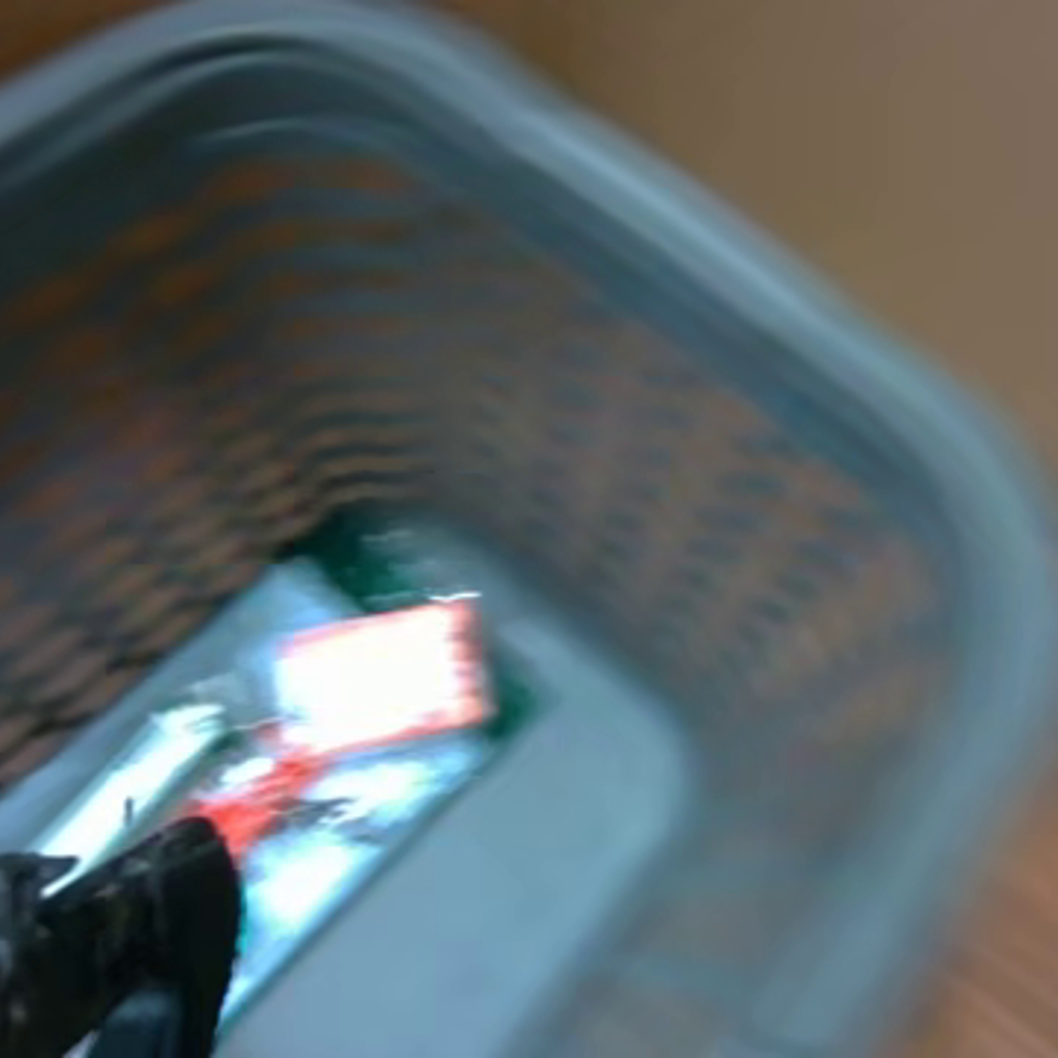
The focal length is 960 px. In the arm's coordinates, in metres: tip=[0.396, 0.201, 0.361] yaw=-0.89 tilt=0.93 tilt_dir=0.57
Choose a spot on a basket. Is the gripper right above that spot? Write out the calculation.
Basket: pixel (268, 280)
Spot straight below the gripper: (545, 974)
Error right in the picture ≈ -0.115 m
Error up in the picture ≈ 0.210 m
Picture right, in the arm's axes = (cos(yaw), sin(yaw)) = (cos(-0.89), sin(-0.89)) = (0.629, -0.777)
Picture up, in the arm's axes = (-sin(yaw), cos(yaw)) = (0.777, 0.629)
Move = error right · picture right + error up · picture up = -0.115 · (0.629, -0.777) + 0.210 · (0.777, 0.629) = (0.091, 0.221) m
New position = tip + move = (0.396, 0.201) + (0.091, 0.221) = (0.487, 0.422) m
Length of the move = √(0.091² + 0.221²) = 0.239 m
Lined up (within 0.02 m)? 0.239 ≥ 0.02, so no
